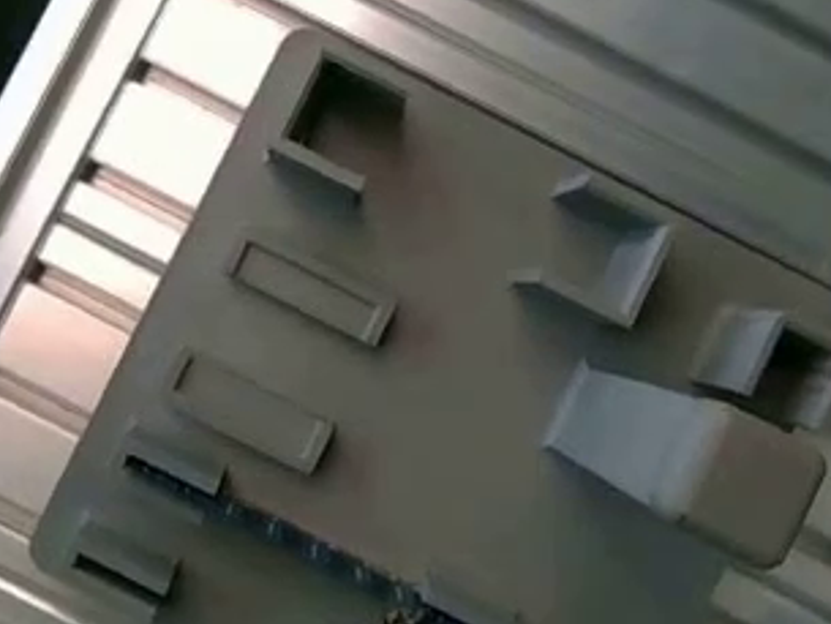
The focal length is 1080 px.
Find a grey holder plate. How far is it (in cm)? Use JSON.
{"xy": [309, 453], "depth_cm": 36.0}
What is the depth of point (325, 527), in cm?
37.0
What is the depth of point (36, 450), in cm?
37.8
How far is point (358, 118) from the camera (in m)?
0.375
